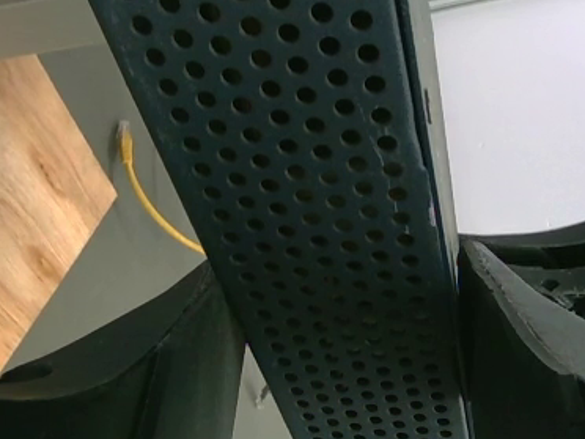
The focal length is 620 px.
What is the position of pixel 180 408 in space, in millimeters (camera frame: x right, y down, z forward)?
(-16, 28, 95)

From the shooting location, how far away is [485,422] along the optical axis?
0.382ft

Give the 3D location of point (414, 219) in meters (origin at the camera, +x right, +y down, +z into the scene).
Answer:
(0.020, 0.000, 0.102)

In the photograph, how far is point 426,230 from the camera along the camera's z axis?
4.05 inches

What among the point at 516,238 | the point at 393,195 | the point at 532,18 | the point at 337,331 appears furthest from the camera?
the point at 532,18

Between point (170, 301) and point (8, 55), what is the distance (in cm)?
28.2

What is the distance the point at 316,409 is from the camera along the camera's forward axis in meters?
0.142

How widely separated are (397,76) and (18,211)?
407 millimetres

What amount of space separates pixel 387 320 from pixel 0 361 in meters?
0.362

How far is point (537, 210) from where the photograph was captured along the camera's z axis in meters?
0.889

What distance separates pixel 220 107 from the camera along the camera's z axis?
9.3 cm

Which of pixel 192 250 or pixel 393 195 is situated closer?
pixel 393 195

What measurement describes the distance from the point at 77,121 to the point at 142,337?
0.468 meters

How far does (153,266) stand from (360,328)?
1.660ft

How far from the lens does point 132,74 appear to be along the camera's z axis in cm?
9.2

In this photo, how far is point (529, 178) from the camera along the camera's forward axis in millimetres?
891

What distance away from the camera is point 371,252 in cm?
10.8

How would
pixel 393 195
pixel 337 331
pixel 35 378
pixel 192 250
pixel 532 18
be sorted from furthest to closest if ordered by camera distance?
pixel 532 18
pixel 192 250
pixel 337 331
pixel 393 195
pixel 35 378

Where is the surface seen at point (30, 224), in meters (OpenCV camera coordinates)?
(-0.182, 0.003, 0.448)

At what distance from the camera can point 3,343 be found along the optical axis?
0.413 meters

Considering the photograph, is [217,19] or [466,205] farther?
[466,205]

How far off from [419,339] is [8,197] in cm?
37.8

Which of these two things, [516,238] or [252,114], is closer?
[252,114]
